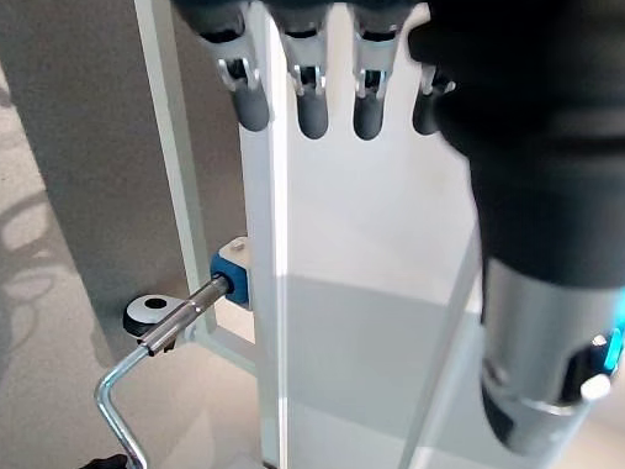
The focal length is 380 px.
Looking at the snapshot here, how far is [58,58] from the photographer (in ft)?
1.834

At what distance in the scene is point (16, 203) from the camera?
0.566 meters

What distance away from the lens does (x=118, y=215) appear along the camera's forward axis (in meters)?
0.674

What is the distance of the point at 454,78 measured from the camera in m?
0.057

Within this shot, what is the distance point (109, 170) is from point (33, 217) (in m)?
0.120

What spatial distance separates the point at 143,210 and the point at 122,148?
0.352ft

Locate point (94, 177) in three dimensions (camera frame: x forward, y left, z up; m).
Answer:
(0.630, 0.324, 0.084)

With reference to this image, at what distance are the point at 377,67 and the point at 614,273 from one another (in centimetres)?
11.8

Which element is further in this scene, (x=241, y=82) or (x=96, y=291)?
(x=96, y=291)

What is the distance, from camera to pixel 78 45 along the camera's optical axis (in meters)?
0.572

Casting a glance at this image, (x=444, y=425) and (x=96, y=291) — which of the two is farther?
(x=96, y=291)

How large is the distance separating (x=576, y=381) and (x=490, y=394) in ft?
0.063

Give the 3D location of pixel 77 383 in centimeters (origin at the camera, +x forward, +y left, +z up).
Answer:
(69.9, 40.2, -25.8)

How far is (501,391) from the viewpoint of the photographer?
0.074 meters

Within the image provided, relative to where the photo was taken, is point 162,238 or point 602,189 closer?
point 602,189

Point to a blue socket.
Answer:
(233, 284)

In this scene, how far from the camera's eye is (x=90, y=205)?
2.086 feet

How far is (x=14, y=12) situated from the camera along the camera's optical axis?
20.12 inches
